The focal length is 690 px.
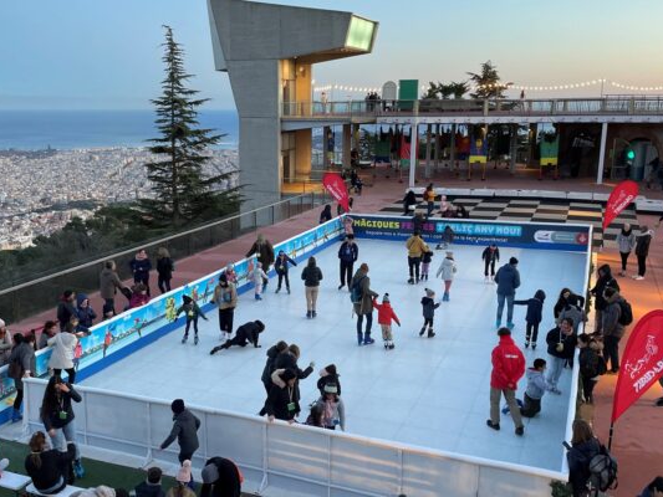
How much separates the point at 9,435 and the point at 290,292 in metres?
9.61

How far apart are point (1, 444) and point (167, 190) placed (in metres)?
37.5

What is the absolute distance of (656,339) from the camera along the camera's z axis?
8600 mm

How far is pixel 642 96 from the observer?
1484 inches

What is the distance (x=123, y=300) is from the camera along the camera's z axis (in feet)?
57.5

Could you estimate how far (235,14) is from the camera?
133ft

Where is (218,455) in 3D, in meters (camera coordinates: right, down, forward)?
(-1.50, 2.75, 9.03)

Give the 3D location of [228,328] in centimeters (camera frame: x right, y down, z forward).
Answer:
(-222, 172, 1463)

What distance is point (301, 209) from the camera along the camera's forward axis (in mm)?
31595

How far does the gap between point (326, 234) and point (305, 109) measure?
20277 millimetres

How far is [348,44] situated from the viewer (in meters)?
40.2

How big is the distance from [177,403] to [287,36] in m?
34.9

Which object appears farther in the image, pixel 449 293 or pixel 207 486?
pixel 449 293

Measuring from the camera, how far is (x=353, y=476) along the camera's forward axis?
329 inches

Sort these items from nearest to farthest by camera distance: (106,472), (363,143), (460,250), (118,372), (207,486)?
(207,486) → (106,472) → (118,372) → (460,250) → (363,143)

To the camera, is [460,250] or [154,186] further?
[154,186]

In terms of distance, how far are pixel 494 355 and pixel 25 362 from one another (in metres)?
6.97

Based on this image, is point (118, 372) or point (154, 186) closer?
point (118, 372)

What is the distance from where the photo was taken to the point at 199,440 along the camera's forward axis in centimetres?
901

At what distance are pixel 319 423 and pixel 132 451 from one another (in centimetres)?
268

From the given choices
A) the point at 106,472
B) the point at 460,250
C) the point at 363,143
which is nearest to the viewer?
the point at 106,472

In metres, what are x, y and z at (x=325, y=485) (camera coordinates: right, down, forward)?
(-0.08, 2.92, 8.50)

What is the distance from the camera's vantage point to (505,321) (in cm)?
1618
